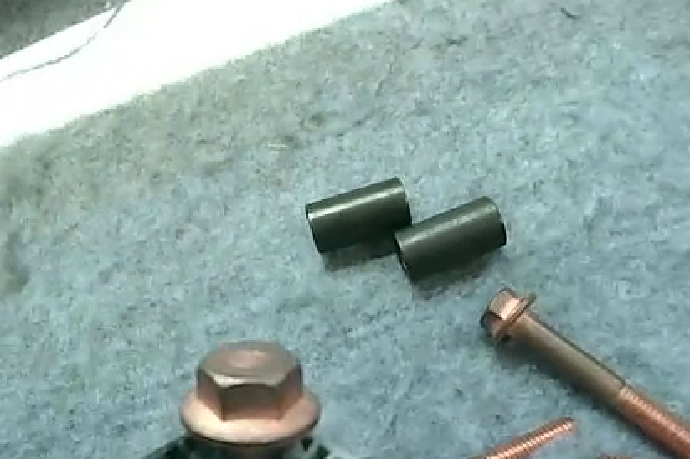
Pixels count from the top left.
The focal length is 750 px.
(1) Horizontally speaking, does the dark cylinder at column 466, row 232 need to move left or right to be in the middle of the image?
Options: right | left
Solution: left
(2) Give the horizontal direction the copper bolt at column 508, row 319 has to move in to be centred in the image.
Options: right | left
Solution: left
(3) Vertically in the frame, which direction is the dark cylinder from the copper bolt: down or up?
Options: down | up
Solution: up
(4) is the dark cylinder less than 30 millimeters across
Options: Yes | No
Solution: Yes
